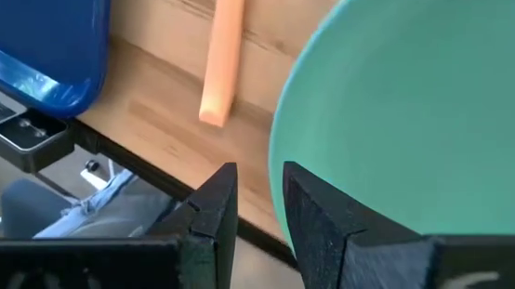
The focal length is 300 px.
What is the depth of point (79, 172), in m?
1.798
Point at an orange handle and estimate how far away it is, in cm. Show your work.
Location: (227, 23)
Endpoints: (210, 37), (240, 41)
Size in pixels = √((240 − 210)² + (41 − 37)²) = 30 px
Actual size ≈ 1.8 cm
Depth = focal length × actual size ÷ size in pixels = 300 × 1.8 ÷ 30 = 18.0 cm
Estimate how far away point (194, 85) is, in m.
0.211
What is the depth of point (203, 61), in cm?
20.0
